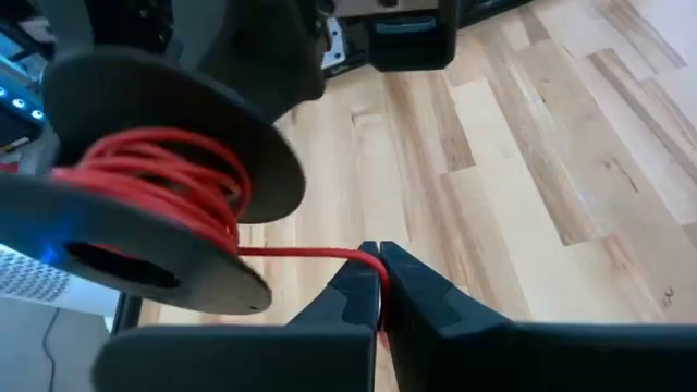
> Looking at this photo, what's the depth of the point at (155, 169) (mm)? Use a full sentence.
The point at (155, 169) has a depth from the camera of 83 mm.
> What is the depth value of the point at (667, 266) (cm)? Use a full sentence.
Seen from the camera, the point at (667, 266) lies at a depth of 28 cm.
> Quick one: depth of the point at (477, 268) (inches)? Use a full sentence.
The estimated depth of the point at (477, 268) from the camera is 13 in.
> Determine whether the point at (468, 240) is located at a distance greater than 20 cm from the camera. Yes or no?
yes
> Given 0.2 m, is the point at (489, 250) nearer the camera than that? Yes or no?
no
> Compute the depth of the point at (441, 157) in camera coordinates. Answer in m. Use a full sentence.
The estimated depth of the point at (441, 157) from the camera is 0.41 m.
